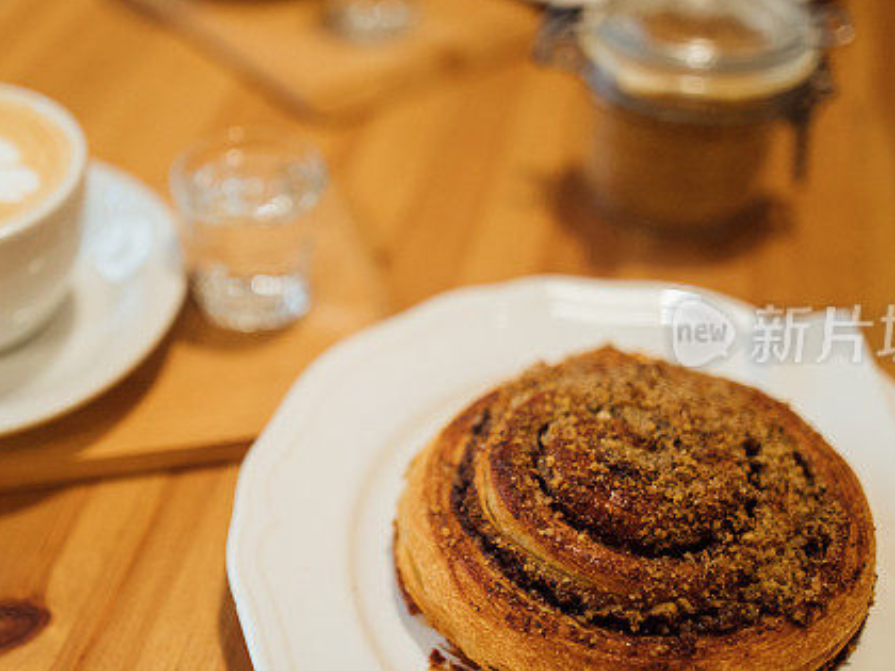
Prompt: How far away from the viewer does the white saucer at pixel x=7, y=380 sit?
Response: Around 457 millimetres.

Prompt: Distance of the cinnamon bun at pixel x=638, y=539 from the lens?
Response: Around 347 millimetres.

